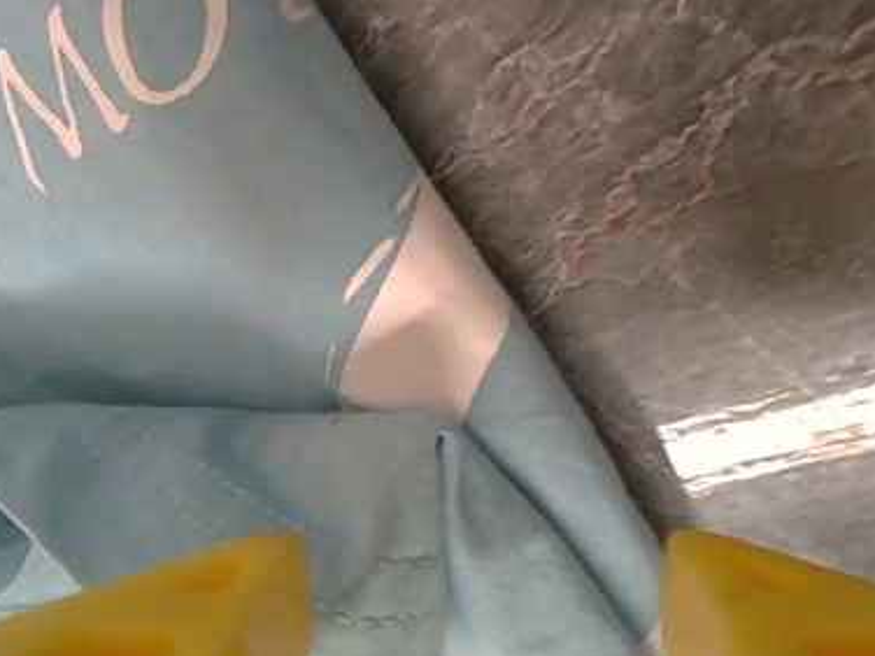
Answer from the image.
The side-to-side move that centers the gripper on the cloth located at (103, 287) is 5.0 centimetres left.
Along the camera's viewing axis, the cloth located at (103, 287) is 12.0 centimetres out.
